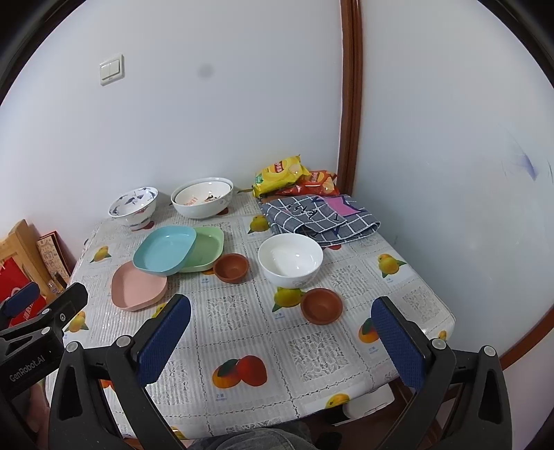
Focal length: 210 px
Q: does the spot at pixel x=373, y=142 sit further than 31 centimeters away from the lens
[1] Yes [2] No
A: [1]
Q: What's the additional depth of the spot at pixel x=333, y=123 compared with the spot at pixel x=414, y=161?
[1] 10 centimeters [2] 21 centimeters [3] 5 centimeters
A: [2]
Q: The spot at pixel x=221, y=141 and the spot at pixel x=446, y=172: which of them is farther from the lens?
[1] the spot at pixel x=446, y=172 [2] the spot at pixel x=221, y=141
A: [2]
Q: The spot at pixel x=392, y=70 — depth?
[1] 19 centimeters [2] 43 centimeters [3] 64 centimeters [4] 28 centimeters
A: [2]
